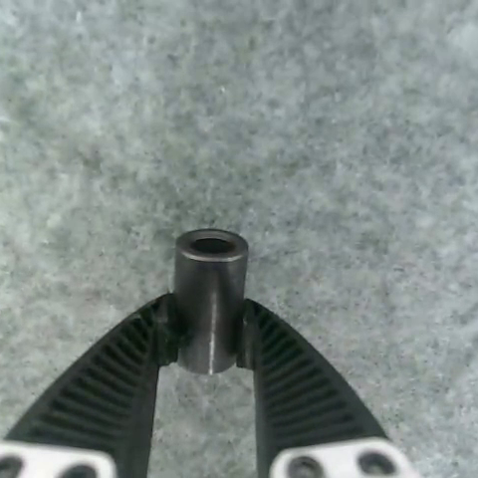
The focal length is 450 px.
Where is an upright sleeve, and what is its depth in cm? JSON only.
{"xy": [210, 284], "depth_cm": 11.1}
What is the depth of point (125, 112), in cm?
12.8
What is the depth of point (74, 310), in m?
0.143
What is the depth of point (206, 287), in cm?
11.2
